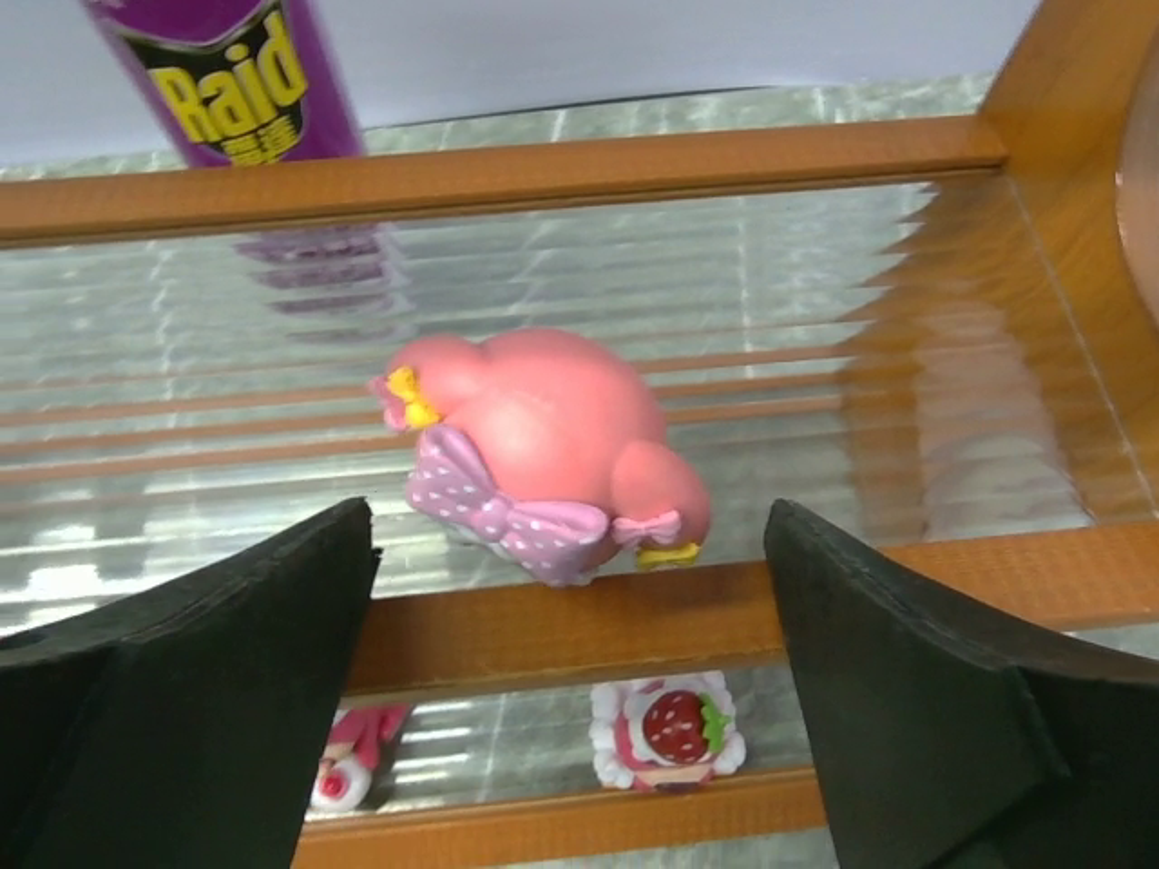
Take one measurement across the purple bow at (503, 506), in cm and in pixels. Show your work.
Physical size ~ 2.9 cm
Edge pixels: (417, 458), (589, 555)
Size in the image = sqrt((589 - 417)**2 + (555 - 458)**2) = 197 px
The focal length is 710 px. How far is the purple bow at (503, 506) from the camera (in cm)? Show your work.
Depth = focal length * physical size / size in the image = 710 * 2.9 / 197 = 10.5 cm
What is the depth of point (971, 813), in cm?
7.0
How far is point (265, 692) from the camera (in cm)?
10.3
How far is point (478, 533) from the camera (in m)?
0.105
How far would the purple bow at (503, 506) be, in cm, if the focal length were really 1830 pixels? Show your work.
Depth = focal length * physical size / size in the image = 1830 * 2.9 / 197 = 26.9 cm
